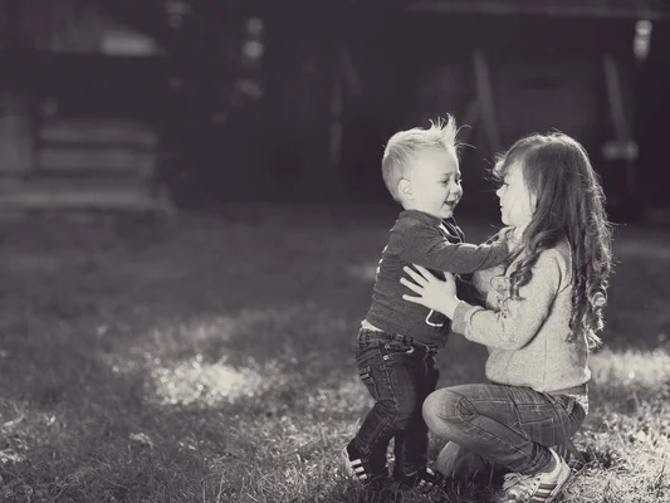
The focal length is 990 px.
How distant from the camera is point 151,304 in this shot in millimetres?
6268

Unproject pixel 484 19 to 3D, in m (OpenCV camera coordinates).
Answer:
(1.77, -2.74, 11.78)

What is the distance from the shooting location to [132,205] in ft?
37.3

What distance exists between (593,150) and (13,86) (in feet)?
22.8

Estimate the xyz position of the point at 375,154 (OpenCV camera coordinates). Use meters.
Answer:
(0.49, -1.20, 12.21)

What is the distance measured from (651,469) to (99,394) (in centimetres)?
228

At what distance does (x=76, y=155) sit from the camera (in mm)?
11742

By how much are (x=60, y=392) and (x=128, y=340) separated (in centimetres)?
102

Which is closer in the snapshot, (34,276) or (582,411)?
(582,411)

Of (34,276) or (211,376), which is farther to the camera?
(34,276)

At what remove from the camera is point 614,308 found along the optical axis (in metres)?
6.15

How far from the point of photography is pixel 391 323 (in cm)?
324

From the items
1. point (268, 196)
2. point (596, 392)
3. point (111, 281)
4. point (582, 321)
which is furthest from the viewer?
point (268, 196)

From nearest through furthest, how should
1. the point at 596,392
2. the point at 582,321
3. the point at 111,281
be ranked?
1. the point at 582,321
2. the point at 596,392
3. the point at 111,281

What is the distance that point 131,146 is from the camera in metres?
11.9

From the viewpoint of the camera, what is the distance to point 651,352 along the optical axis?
4.99 m

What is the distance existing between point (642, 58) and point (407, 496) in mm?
10713

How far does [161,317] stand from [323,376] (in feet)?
5.42

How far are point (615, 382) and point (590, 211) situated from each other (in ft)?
4.88

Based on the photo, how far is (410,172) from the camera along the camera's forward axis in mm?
3155

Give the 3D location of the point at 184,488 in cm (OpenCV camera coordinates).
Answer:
(-49, 78, 324)

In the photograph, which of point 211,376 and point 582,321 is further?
point 211,376

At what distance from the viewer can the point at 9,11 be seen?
36.9 ft
